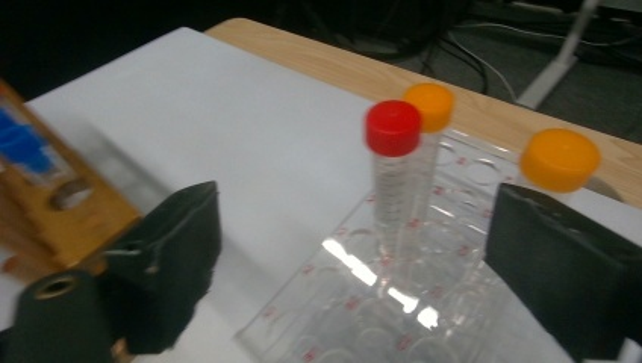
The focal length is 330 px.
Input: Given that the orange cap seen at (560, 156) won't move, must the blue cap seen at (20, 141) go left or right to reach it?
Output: Right
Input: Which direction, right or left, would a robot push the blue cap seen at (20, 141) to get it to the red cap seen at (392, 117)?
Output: Right
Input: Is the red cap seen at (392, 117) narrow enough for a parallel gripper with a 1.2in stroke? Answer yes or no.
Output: Yes
